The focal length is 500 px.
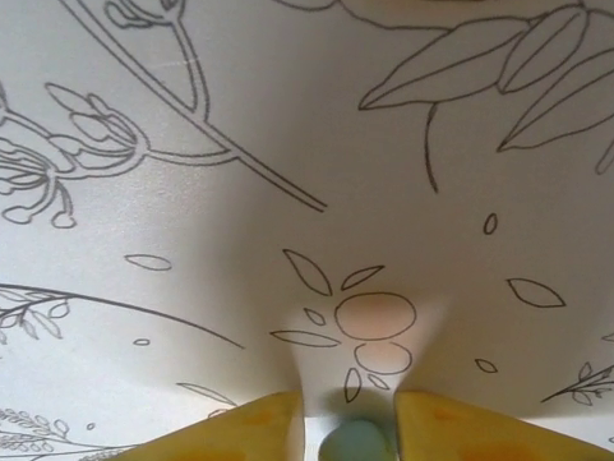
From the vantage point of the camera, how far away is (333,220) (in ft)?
0.222

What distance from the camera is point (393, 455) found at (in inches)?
3.63

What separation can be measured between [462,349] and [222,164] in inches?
1.89

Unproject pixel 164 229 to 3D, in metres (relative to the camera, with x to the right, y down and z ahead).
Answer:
(-0.020, 0.000, 0.073)

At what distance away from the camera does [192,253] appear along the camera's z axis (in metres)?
0.075

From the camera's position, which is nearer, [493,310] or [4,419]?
[493,310]

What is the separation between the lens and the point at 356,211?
0.218 feet

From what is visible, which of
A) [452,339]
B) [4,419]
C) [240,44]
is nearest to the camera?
[240,44]

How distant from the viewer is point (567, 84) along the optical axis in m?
0.052

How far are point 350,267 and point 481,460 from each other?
3.4 cm

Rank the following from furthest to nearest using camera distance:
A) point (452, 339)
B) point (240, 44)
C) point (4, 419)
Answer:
1. point (4, 419)
2. point (452, 339)
3. point (240, 44)

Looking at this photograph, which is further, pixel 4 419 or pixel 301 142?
pixel 4 419

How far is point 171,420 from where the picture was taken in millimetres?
104

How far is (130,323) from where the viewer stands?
87mm

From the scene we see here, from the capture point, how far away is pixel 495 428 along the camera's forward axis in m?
0.072

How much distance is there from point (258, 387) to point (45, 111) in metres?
0.058

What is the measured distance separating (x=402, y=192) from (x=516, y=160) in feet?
0.047

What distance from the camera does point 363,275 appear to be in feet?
0.239

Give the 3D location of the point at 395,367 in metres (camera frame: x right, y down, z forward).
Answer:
(0.015, 0.023, 0.085)

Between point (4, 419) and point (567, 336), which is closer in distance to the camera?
point (567, 336)

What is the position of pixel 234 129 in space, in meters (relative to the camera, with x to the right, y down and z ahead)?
(-0.009, -0.012, 0.062)

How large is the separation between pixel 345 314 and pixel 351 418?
1.13 inches

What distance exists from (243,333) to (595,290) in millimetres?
55
